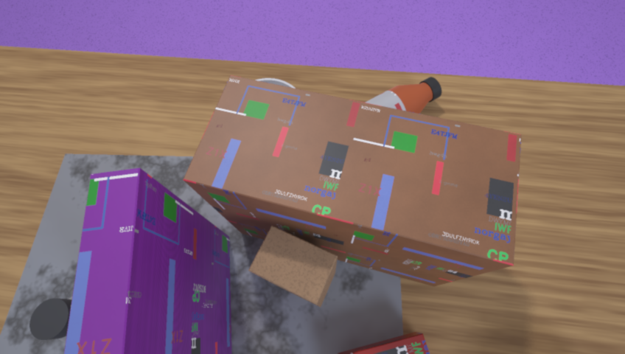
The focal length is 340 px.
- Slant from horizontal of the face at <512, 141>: 0°
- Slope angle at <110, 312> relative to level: 0°
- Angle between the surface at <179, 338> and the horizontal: 90°
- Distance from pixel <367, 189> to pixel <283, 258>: 0.093 metres
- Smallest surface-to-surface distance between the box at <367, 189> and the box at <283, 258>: 0.005 metres
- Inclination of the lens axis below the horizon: 68°
